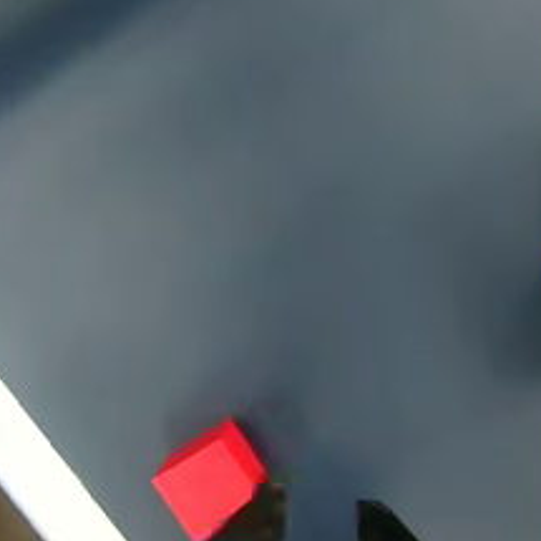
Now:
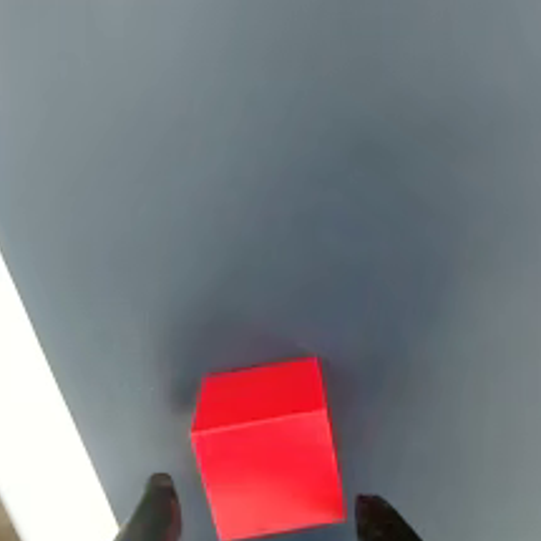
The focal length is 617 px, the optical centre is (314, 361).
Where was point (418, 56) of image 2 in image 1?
[227, 210]
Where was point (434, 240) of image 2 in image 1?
[283, 311]
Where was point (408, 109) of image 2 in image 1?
[234, 242]
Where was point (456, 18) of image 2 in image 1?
[240, 181]
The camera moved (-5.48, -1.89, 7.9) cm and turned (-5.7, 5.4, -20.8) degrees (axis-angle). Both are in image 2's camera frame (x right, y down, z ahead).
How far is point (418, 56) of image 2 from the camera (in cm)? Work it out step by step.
In image 1: (227, 210)
Lens distortion: small
Without the rotation = (227, 210) rotated by (5.7, -5.4, 20.8) degrees = (238, 109)
Disparity in x = 238 - 418 = -180 px
Pixels from centre = 238 - 314 = -76 px
Depth = (focal length · move right - pixels from centre · move ahead) / disparity = (617 · (-5.48) - (-76) · 7.9) / (-180) = (-3381.16 - (-600.4)) / (-180) = -2780.76 / (-180) = 15.4 cm
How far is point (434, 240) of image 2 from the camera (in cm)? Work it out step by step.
In image 1: (283, 311)
Lens distortion: small
Without the rotation = (283, 311) rotated by (5.7, -5.4, 20.8) degrees = (256, 231)
Disparity in x = 256 - 434 = -178 px
Pixels from centre = 256 - 314 = -58 px
Depth = (focal length · move right - pixels from centre · move ahead) / disparity = (617 · (-5.48) - (-58) · 7.9) / (-178) = (-3381.16 - (-458.2)) / (-178) = -2922.96 / (-178) = 16.4 cm
